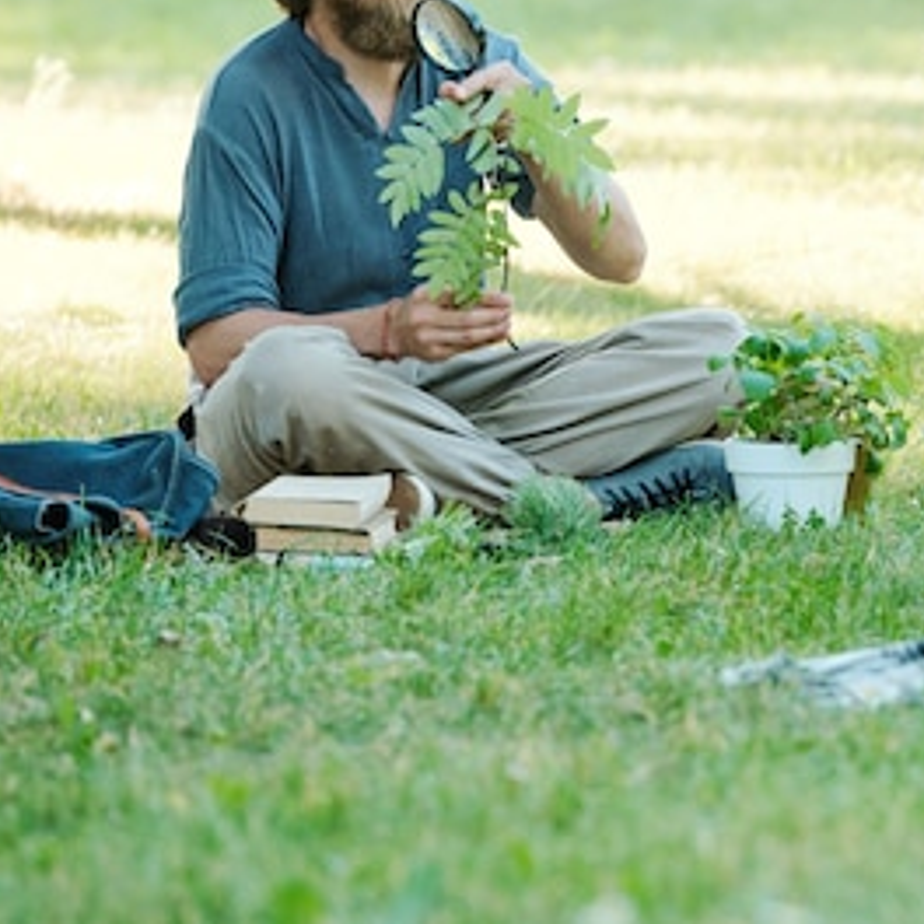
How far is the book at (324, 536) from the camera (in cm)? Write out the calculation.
Endpoints: (254, 546), (397, 530)
Physical size ≈ 26.1 cm
Size in pixels = √((397 − 254)² + (546 − 530)²) = 144 px
Focal length ≈ 6480 px
Distance from the camera = focal length × physical size / size in pixels = 6480 × 26.1 / 144 = 1174.5 cm
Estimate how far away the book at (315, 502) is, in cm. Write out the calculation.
Endpoints: (239, 504), (388, 502)
Physical size ≈ 27.0 cm
Size in pixels = √((388 − 239)² + (504 − 502)²) = 149 px
Distance from the camera = focal length × physical size / size in pixels = 6480 × 27.0 / 149 = 1174.2 cm
